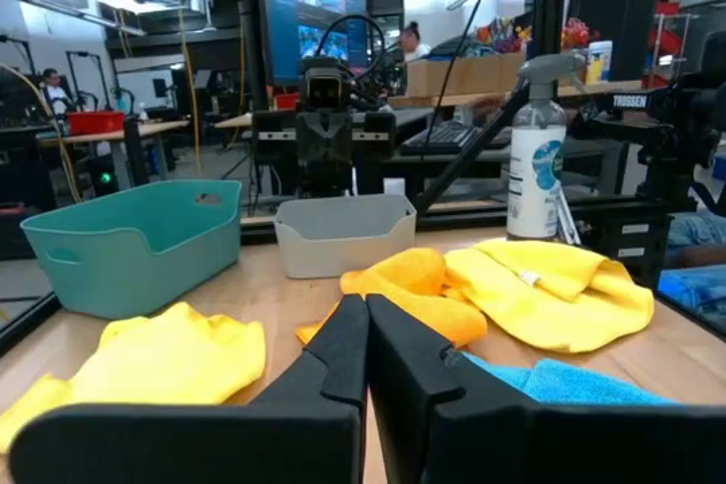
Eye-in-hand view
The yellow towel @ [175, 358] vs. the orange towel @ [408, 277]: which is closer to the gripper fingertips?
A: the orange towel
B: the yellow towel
B
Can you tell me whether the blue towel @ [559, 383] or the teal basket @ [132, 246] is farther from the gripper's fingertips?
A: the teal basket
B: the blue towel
A
